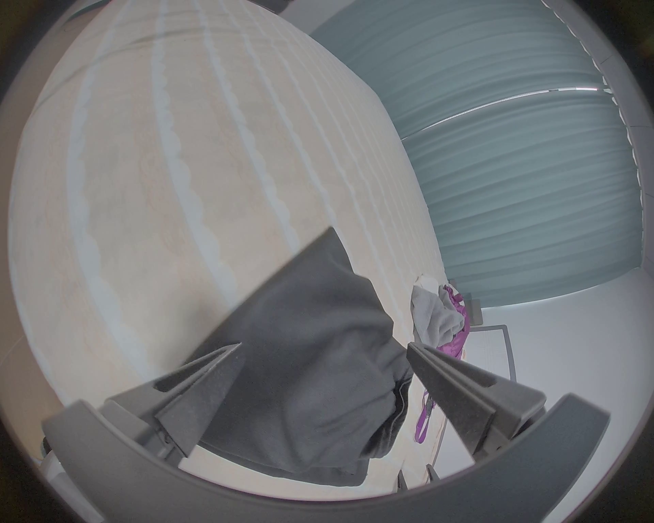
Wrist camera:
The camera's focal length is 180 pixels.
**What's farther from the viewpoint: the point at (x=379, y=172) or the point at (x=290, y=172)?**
The point at (x=379, y=172) is more distant.

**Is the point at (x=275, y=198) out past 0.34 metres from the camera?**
nope

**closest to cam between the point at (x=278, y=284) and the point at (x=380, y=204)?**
The point at (x=278, y=284) is in front.

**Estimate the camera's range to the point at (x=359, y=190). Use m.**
0.30 metres from the camera.

